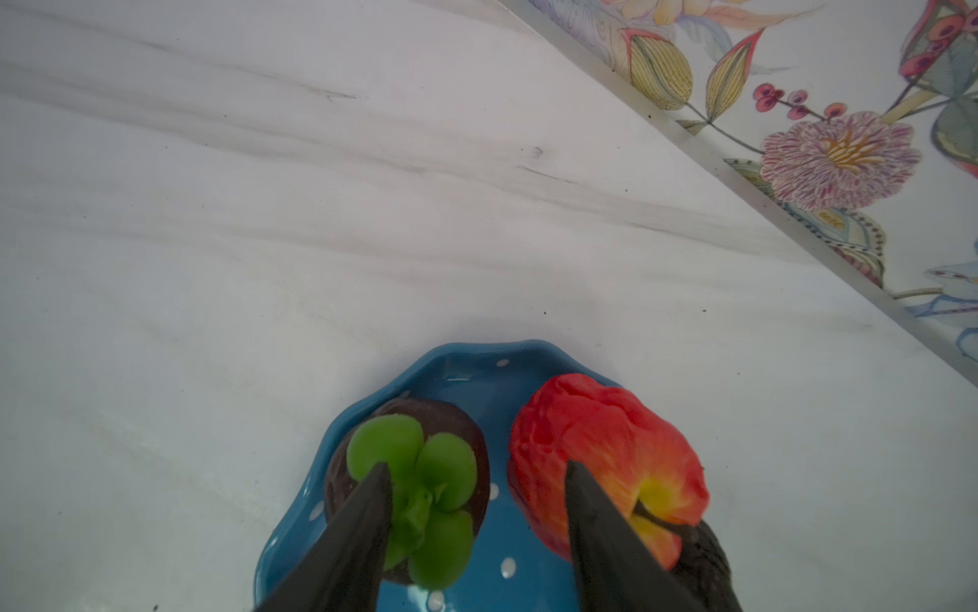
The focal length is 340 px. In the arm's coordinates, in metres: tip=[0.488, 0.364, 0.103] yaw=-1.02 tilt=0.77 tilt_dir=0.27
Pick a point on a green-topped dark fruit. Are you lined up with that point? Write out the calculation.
Green-topped dark fruit: at (438, 461)
Spot straight below the gripper: (468, 477)
Offset right in the picture ≈ -0.009 m
Offset up in the picture ≈ 0.004 m
Picture right, in the arm's axes = (cos(yaw), sin(yaw)) = (cos(-1.02), sin(-1.02)) = (0.523, -0.852)
Picture up, in the arm's axes = (-sin(yaw), cos(yaw)) = (0.852, 0.523)
Move = offset right * picture right + offset up * picture up = -0.009 * (0.523, -0.852) + 0.004 * (0.852, 0.523) = (-0.001, 0.010) m
Target = tip + move = (0.488, 0.364) + (-0.001, 0.010) = (0.487, 0.374) m
Distance to move = sqrt((-0.001)^2 + 0.010^2) = 0.010 m
Lined up (within 0.02 m)? 0.010 < 0.02, so yes
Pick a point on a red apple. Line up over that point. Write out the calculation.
Red apple: at (609, 456)
Spot straight below the gripper: (468, 477)
Offset right in the picture ≈ 0.048 m
Offset up in the picture ≈ 0.005 m
Picture right, in the arm's axes = (cos(yaw), sin(yaw)) = (cos(-1.02), sin(-1.02)) = (0.523, -0.852)
Picture up, in the arm's axes = (-sin(yaw), cos(yaw)) = (0.852, 0.523)
Move = offset right * picture right + offset up * picture up = 0.048 * (0.523, -0.852) + 0.005 * (0.852, 0.523) = (0.029, -0.038) m
Target = tip + move = (0.488, 0.364) + (0.029, -0.038) = (0.517, 0.326) m
Distance to move = sqrt(0.029^2 + (-0.038)^2) = 0.048 m
Lined up already (within 0.02 m)? 0.048 >= 0.02, so no
